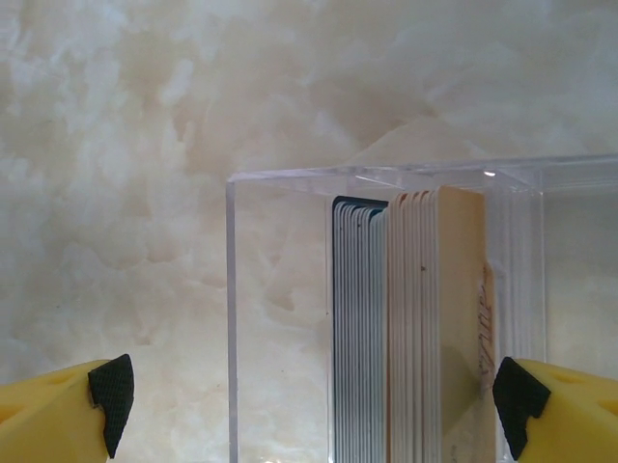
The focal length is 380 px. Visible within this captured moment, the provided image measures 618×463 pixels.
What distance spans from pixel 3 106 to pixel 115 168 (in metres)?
0.114

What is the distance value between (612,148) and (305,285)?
12.0 centimetres

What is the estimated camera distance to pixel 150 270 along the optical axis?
0.652 ft

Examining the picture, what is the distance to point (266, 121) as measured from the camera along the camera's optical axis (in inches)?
6.79

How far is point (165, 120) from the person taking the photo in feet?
0.641

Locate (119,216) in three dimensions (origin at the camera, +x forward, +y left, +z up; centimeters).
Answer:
(20.7, 10.4, 1.0)

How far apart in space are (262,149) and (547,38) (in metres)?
0.117

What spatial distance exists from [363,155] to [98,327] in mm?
174

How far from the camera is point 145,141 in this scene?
20.1cm

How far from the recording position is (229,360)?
0.179m

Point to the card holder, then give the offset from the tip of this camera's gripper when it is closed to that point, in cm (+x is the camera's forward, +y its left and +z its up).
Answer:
[231, 318], offset (8.6, 3.7, -0.4)

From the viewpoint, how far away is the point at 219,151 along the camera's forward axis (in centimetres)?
18.2

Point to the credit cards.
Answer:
[406,329]

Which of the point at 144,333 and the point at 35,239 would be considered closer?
the point at 144,333

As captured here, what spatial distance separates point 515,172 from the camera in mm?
134

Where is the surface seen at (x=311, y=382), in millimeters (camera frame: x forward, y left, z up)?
(163, -1, -63)

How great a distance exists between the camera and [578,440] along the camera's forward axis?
0.065 meters

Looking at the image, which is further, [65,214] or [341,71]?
[65,214]

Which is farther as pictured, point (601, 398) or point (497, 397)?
point (497, 397)
